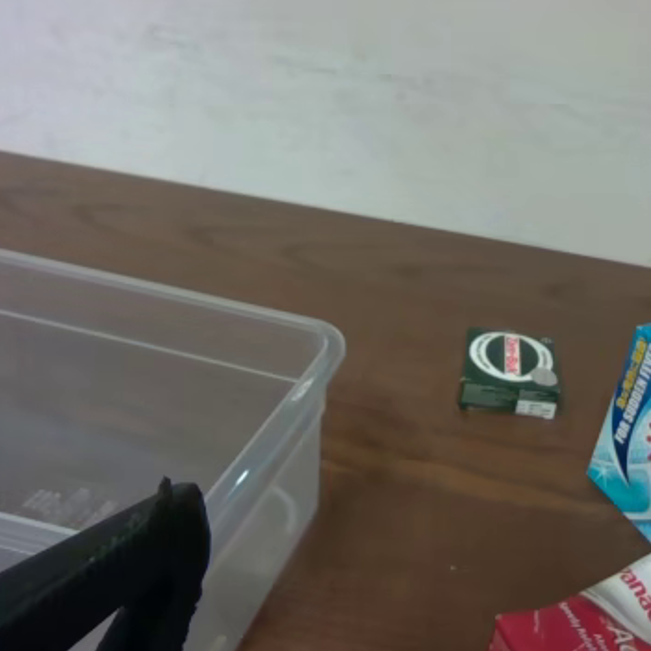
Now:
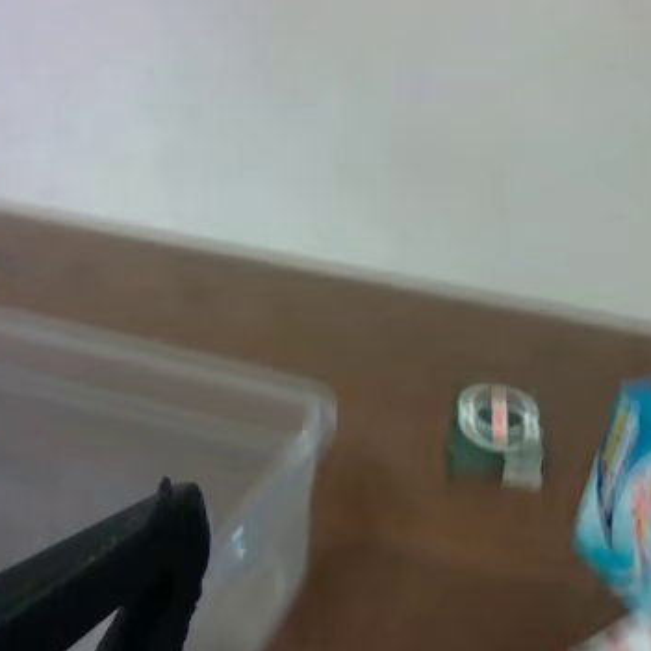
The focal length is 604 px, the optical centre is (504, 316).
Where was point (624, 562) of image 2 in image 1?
[639, 491]
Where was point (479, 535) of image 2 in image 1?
[493, 468]
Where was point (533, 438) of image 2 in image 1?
[547, 375]
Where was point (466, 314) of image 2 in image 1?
[477, 256]
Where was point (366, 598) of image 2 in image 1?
[380, 528]
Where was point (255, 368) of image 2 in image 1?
[263, 308]
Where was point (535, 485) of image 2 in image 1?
[549, 420]
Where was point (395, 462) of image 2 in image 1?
[407, 399]
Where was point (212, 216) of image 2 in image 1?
[216, 158]
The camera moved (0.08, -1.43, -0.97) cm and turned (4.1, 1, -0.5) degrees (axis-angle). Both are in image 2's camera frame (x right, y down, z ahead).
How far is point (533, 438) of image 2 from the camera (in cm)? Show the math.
In image 1: (547, 375)
Lens distortion: small
Without the rotation = (547, 375) rotated by (-4.1, -1, 0.5) degrees = (536, 419)
Shift in y = 419 − 438 = -19 px
Pixels from centre = 419 − 316 = 103 px
Depth = (focal length × move down − pixels from centre × move ahead) / shift = (604 × (-1.43) − 103 × (-0.97)) / (-19) = (-863.72 − (-99.91)) / (-19) = -763.81 / (-19) = 40.2 cm
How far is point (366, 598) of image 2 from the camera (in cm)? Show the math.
In image 1: (380, 528)
Lens distortion: small
Without the rotation = (380, 528) rotated by (-4.1, -1, 0.5) degrees = (363, 578)
Shift in y = 578 − 598 = -20 px
Pixels from centre = 578 − 316 = 262 px
Depth = (focal length × move down − pixels from centre × move ahead) / shift = (604 × (-1.43) − 262 × (-0.97)) / (-20) = (-863.72 − (-254.14)) / (-20) = -609.58 / (-20) = 30.5 cm
